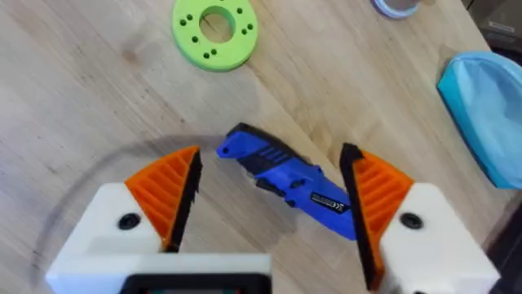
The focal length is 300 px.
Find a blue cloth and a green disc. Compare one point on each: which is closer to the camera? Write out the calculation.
Blue cloth: at (481, 81), depth ≈ 38.4 cm
Green disc: at (216, 56), depth ≈ 30.5 cm
Compare the depths: 30.5 < 38.4
Closer: green disc
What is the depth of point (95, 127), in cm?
28.8
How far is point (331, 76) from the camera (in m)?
0.37
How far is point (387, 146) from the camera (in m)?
0.40
